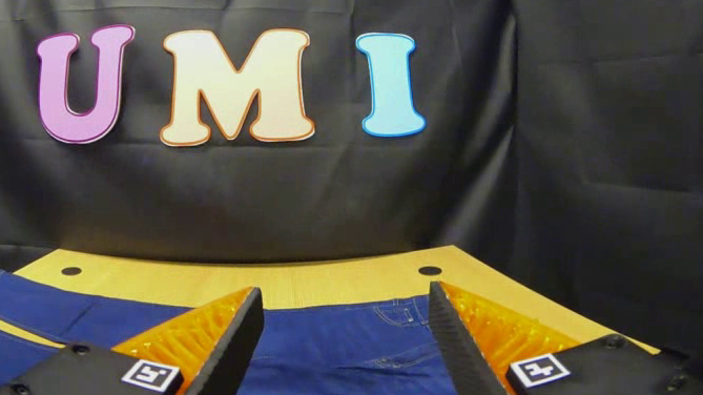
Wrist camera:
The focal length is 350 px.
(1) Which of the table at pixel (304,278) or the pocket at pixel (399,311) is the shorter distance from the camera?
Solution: pocket
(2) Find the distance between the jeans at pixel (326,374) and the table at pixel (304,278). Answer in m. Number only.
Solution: 0.344
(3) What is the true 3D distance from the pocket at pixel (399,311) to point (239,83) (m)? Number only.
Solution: 0.644
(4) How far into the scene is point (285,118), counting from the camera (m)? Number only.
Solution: 0.736
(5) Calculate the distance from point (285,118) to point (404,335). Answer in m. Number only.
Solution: 0.569
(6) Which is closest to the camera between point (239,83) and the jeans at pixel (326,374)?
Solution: jeans at pixel (326,374)
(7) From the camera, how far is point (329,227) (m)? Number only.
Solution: 0.823
